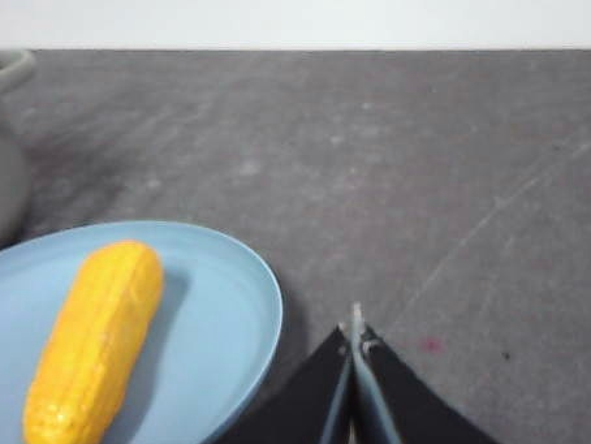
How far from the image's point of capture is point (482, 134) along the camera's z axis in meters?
0.502

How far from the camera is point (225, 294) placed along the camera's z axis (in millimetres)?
337

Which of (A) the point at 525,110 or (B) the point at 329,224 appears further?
(A) the point at 525,110

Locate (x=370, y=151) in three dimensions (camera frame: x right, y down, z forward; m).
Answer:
(0.063, -0.060, 0.494)

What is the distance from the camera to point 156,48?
2.650ft

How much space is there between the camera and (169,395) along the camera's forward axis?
281 millimetres

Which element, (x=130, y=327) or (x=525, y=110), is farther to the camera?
(x=525, y=110)

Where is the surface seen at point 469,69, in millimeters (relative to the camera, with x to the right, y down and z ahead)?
(195, -172, 647)

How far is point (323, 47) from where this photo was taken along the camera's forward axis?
0.751m

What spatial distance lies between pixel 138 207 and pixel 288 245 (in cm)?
12.8

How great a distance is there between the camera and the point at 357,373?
108 mm

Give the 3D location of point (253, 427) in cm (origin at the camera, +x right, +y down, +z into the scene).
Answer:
(-0.6, 3.0, 8.6)

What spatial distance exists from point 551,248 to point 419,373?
0.135 metres

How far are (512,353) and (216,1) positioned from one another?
615 millimetres

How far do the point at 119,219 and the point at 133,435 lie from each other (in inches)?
7.95

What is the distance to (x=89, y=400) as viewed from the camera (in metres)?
0.247

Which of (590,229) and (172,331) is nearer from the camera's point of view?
(172,331)

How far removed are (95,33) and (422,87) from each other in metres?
0.460

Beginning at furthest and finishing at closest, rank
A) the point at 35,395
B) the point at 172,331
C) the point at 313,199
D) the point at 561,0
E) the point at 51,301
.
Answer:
1. the point at 561,0
2. the point at 313,199
3. the point at 51,301
4. the point at 172,331
5. the point at 35,395

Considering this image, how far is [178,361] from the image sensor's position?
299mm

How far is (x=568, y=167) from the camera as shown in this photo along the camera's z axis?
43.6cm

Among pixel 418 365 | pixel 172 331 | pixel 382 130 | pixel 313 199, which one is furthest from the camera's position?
pixel 382 130

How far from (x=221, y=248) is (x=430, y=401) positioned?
0.890ft
